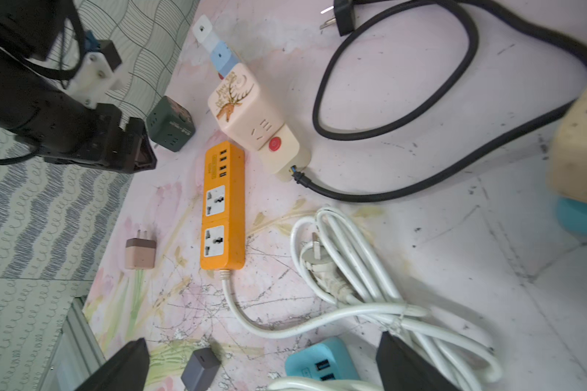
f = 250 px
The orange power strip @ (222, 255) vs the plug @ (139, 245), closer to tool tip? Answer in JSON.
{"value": "orange power strip"}
